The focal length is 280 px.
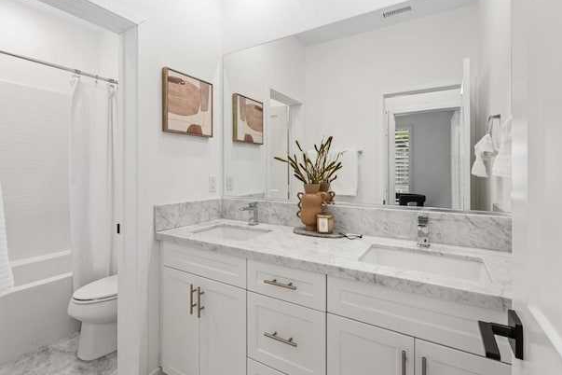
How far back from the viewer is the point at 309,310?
1099 mm

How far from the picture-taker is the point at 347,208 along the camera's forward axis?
161cm

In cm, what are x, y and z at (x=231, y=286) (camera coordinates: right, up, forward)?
(-23, -46, 132)

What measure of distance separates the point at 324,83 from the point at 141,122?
3.53 ft

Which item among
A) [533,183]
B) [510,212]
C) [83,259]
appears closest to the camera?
[533,183]

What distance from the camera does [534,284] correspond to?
0.44 meters

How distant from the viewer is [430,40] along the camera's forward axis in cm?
140

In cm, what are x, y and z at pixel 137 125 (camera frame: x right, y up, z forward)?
(-78, 33, 151)

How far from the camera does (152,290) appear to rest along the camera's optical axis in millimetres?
1591

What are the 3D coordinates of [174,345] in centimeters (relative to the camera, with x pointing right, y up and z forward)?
(-58, -86, 153)

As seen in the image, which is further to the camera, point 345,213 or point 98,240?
point 98,240

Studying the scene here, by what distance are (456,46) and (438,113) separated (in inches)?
12.3

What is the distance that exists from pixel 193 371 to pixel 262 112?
1.59 m

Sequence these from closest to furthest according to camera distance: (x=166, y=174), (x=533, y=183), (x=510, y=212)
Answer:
(x=533, y=183) → (x=510, y=212) → (x=166, y=174)

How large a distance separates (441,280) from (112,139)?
2438 millimetres

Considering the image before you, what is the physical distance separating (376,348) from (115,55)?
10.1ft

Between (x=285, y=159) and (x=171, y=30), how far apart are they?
3.42 feet

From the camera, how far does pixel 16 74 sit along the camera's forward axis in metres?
2.27

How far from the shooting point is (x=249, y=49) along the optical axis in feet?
6.41

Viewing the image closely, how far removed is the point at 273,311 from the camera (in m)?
1.19

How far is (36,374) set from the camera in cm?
167

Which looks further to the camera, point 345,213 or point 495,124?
point 345,213

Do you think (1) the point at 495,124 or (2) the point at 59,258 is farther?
(2) the point at 59,258
